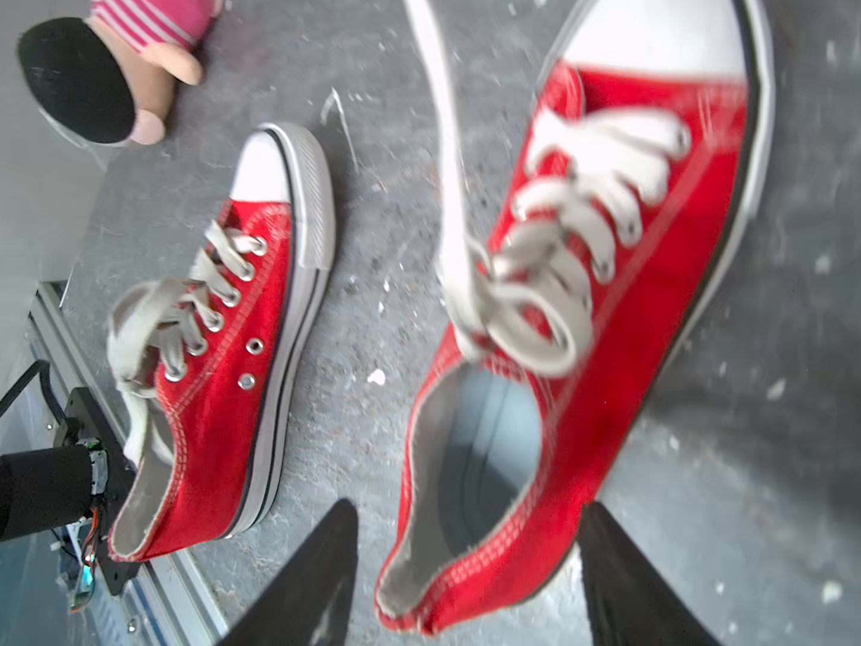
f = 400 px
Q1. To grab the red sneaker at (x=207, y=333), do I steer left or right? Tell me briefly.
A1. The red sneaker at (x=207, y=333)? left.

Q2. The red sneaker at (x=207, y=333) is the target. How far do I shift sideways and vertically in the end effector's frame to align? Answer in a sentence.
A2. Shift 151 millimetres to the left and 32 millimetres down.

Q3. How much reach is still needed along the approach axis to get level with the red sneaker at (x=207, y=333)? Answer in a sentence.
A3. I'd say 126 millimetres.

